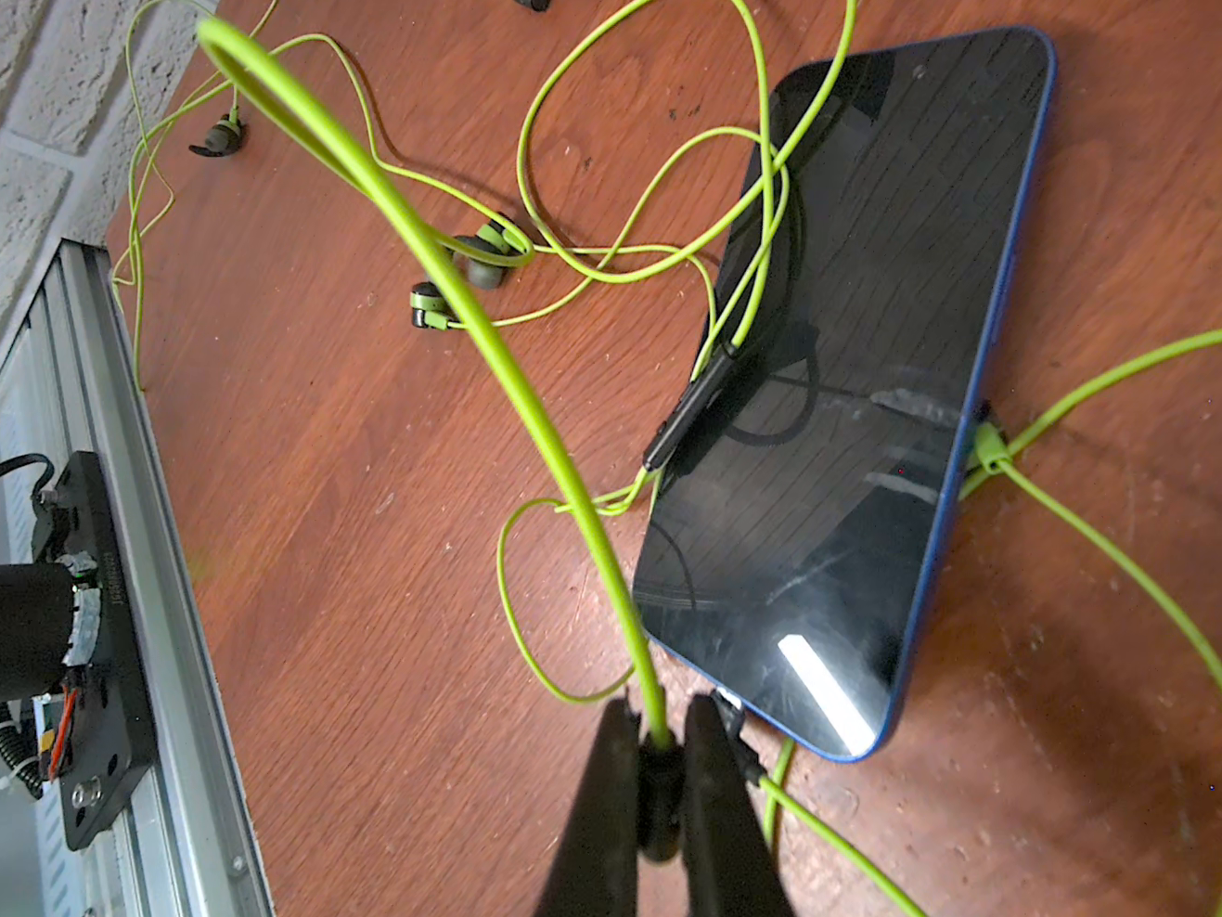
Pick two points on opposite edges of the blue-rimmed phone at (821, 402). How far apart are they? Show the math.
Actual span: about 14.4 cm
Edge pixels: (741, 704), (918, 42)
Span in the image = sqrt((918 - 741)^2 + (704 - 42)^2) = 685 px
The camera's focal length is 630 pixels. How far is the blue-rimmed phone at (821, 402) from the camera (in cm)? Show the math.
Depth = focal length * actual span / span in the image = 630 * 14.4 / 685 = 13.2 cm
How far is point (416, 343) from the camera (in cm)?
23.8
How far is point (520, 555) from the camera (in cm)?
19.4
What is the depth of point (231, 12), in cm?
39.3
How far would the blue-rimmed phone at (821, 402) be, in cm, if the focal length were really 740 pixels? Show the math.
Depth = focal length * actual span / span in the image = 740 * 14.4 / 685 = 15.6 cm
